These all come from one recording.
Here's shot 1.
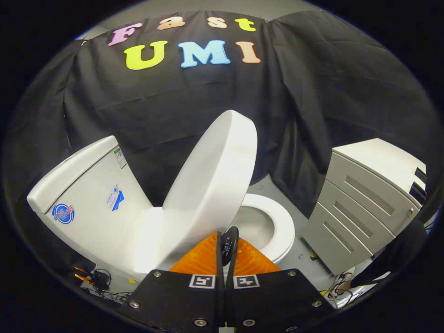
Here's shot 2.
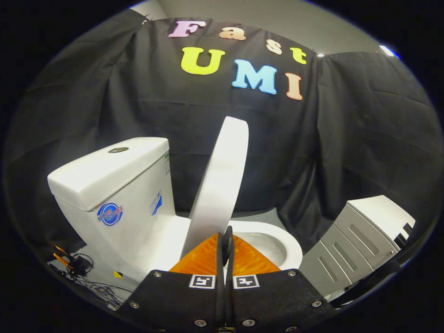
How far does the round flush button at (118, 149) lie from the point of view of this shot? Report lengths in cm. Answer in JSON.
{"result_cm": 31.3}
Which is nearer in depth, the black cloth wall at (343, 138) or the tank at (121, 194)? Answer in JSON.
{"result": "tank"}
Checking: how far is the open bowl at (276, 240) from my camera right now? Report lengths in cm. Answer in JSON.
{"result_cm": 46.8}
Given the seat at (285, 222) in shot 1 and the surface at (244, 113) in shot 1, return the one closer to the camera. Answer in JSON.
{"result": "seat at (285, 222) in shot 1"}
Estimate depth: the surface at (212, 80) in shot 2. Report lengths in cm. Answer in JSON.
{"result_cm": 88.9}
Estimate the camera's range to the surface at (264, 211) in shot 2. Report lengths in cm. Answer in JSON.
{"result_cm": 136.4}
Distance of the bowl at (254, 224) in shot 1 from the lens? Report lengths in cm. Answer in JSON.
{"result_cm": 50.6}
